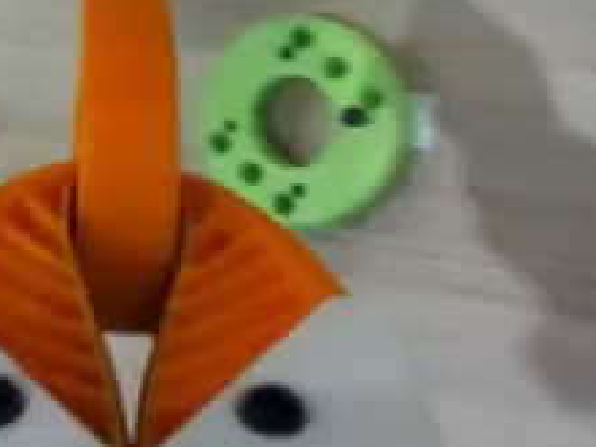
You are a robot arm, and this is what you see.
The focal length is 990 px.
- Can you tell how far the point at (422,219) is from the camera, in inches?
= 16.5
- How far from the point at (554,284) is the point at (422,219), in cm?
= 5.4
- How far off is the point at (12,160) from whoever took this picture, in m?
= 0.490
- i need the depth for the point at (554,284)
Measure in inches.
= 15.9
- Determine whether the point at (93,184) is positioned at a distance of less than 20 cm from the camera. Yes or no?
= yes
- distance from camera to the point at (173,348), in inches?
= 5.3
